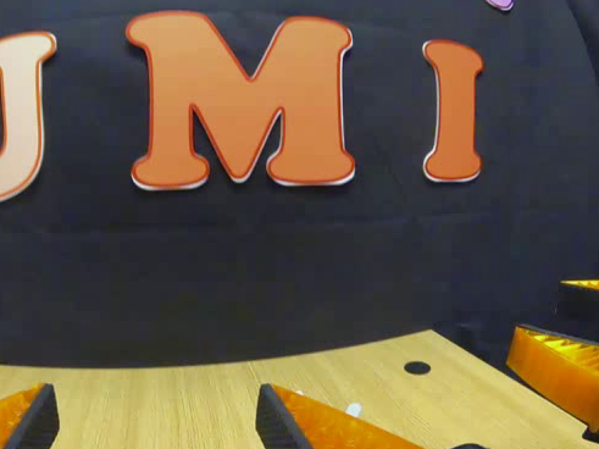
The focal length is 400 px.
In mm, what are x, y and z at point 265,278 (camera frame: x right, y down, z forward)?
(-58, 109, 690)

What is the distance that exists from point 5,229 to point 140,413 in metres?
0.42

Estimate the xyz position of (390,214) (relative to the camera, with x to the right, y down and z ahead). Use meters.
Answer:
(0.181, -0.022, 0.749)

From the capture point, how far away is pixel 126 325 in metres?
0.62

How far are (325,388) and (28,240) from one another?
0.60 meters

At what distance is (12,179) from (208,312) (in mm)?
429

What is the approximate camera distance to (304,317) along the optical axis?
73.8 cm

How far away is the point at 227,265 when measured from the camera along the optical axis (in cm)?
66.0

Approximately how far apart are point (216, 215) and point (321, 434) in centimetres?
54.9

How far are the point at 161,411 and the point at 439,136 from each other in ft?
2.50

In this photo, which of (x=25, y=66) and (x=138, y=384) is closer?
(x=25, y=66)

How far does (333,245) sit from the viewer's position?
0.72 m

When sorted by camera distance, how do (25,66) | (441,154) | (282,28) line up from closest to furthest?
(25,66) → (282,28) → (441,154)

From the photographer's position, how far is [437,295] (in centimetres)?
84.2

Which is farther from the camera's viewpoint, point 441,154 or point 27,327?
point 441,154

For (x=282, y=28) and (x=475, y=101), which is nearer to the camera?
(x=282, y=28)

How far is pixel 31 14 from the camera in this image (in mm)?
439

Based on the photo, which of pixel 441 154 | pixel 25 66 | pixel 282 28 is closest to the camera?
pixel 25 66

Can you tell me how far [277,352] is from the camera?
2.410 ft

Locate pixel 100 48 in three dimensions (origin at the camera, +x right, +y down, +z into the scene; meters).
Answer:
(-0.289, -0.325, 0.501)

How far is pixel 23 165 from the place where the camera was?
49.2 centimetres

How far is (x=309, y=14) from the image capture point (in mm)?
611

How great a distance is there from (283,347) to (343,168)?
0.39 meters
